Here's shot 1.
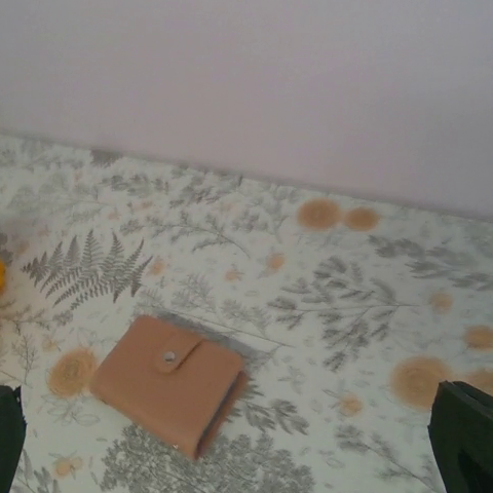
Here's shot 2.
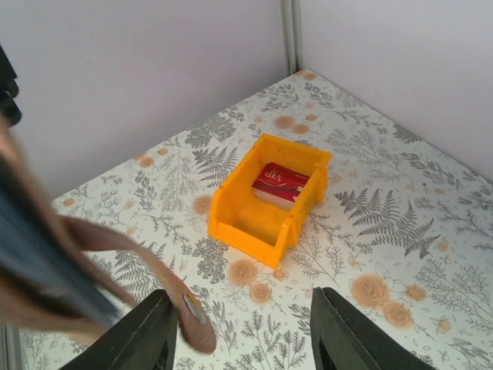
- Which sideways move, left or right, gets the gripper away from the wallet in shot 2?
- right
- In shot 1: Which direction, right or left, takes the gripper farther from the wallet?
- right
